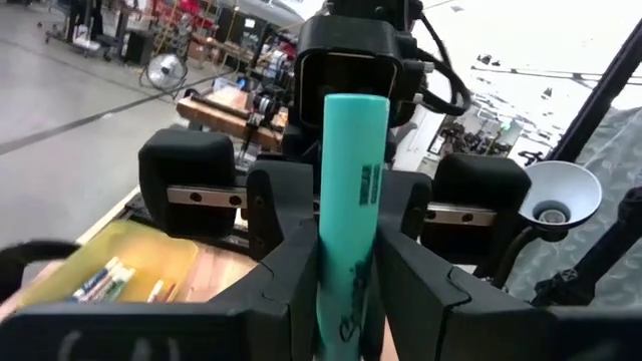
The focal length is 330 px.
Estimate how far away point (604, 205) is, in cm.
211.8
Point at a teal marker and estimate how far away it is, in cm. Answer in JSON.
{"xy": [355, 111], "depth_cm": 8.3}
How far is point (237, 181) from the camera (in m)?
0.18
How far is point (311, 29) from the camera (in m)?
0.16
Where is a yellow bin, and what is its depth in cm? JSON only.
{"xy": [158, 255], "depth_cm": 50.2}
